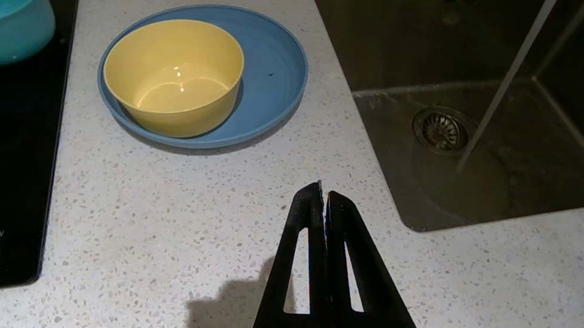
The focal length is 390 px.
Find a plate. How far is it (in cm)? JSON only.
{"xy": [275, 73], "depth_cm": 38.3}
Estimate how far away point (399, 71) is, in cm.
67.5
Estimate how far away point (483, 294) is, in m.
0.288
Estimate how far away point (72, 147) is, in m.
0.336
